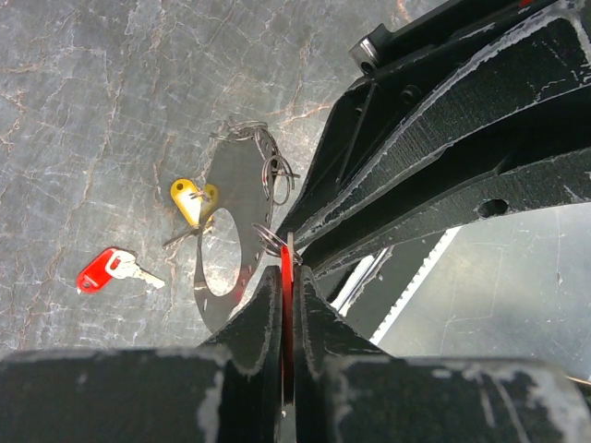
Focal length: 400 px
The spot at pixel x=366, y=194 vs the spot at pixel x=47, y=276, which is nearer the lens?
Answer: the spot at pixel x=366, y=194
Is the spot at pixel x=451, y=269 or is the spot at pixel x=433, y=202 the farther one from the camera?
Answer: the spot at pixel x=451, y=269
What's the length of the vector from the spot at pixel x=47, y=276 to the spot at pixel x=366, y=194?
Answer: 31.6 cm
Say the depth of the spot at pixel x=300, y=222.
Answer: 15.5 cm
